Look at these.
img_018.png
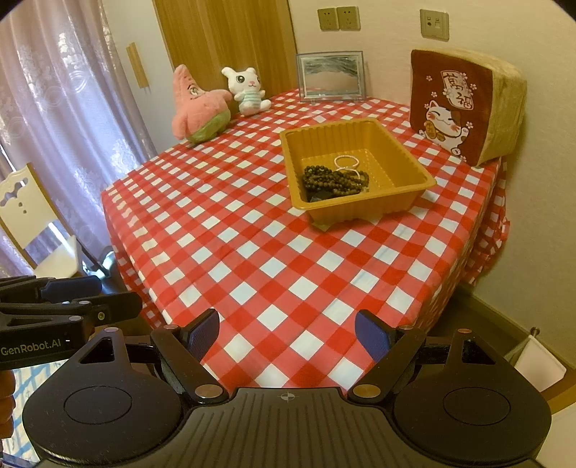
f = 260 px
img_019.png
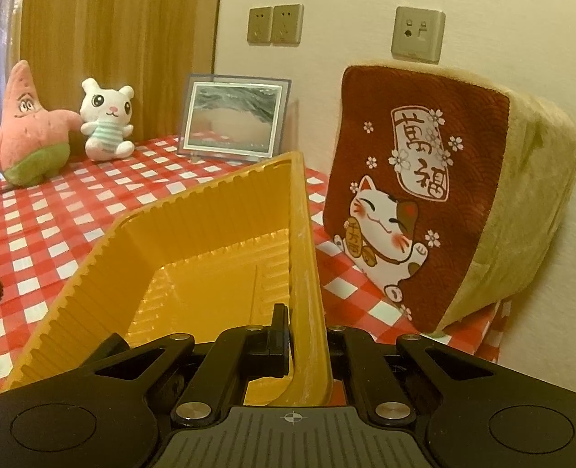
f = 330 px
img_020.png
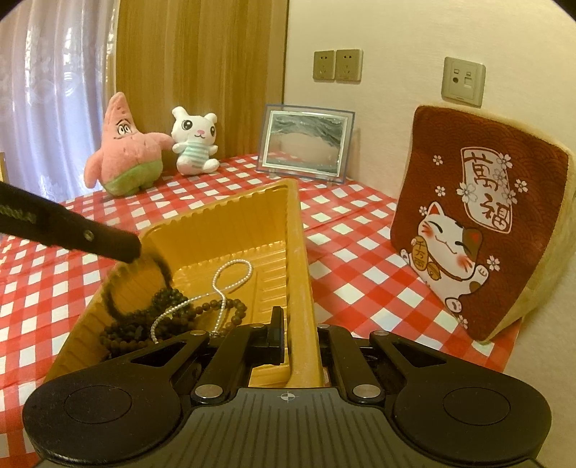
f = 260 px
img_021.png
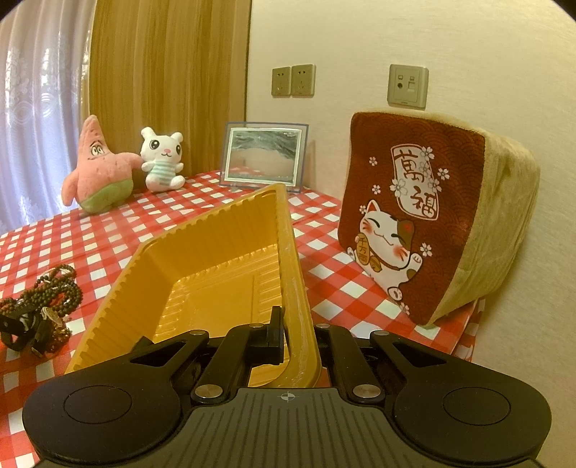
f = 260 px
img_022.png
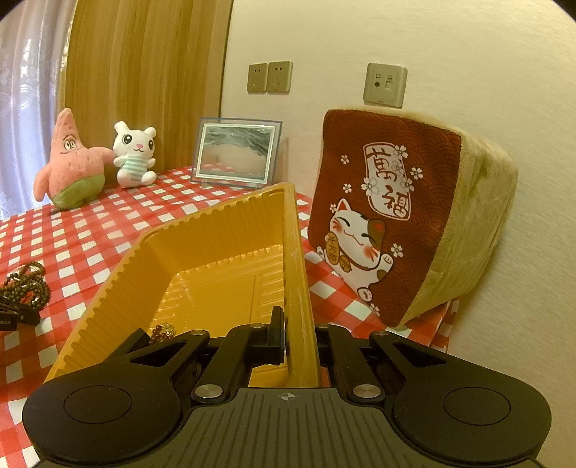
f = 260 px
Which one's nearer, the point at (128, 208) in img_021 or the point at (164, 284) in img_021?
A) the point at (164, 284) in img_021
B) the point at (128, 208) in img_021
A
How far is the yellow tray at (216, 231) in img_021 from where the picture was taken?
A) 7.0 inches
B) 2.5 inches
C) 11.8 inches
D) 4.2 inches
C
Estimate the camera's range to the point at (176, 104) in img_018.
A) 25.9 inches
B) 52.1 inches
A
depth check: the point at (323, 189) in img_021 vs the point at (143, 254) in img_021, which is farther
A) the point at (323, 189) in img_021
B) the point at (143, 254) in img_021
A
